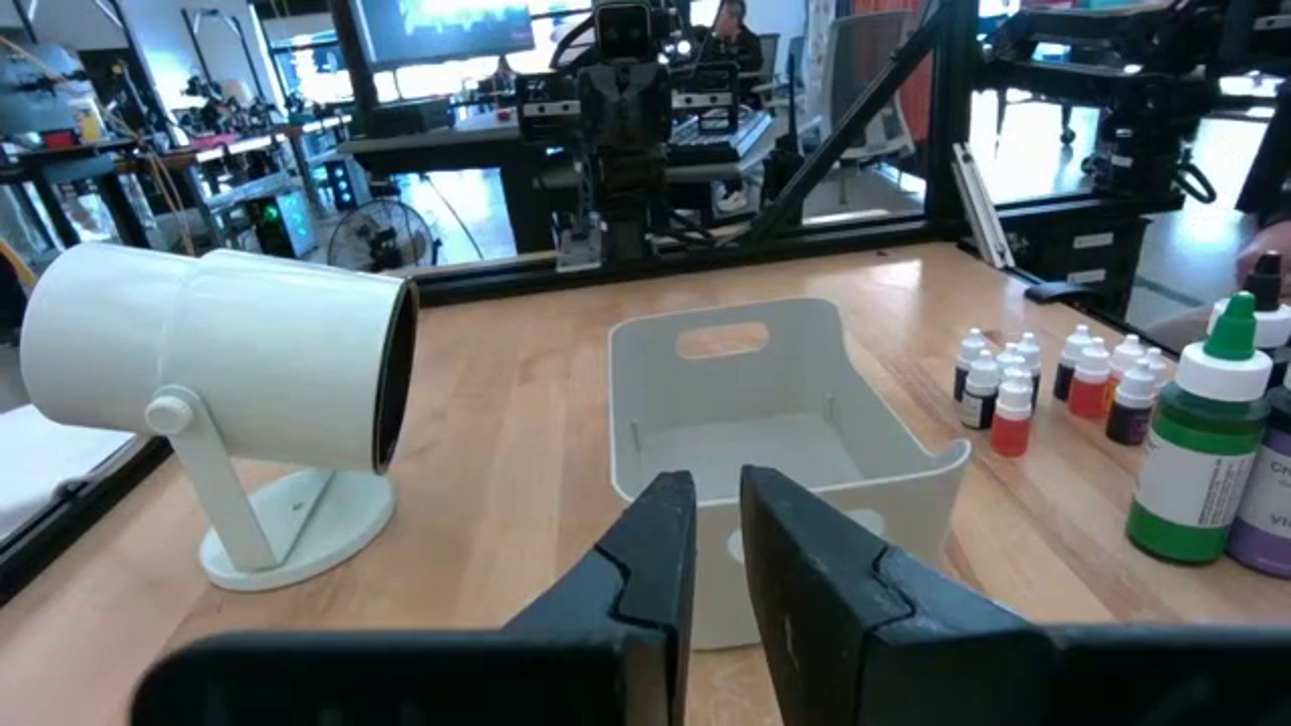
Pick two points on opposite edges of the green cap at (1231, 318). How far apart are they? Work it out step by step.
Physical size ≈ 2.5 cm
Edge pixels: (1228, 360), (1233, 295)
Apparent size = sqrt((1233 - 1228)^2 + (360 - 295)^2) = 65 px
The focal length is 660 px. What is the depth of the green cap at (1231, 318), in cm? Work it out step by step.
Distance from the camera = focal length * physical size / apparent size = 660 * 2.5 / 65 = 25.4 cm
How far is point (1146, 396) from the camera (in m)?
0.353
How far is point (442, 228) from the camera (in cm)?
342.9
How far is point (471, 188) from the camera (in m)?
3.217
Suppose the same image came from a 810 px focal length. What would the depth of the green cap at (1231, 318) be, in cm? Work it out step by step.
Distance from the camera = focal length * physical size / apparent size = 810 * 2.5 / 65 = 31.2 cm
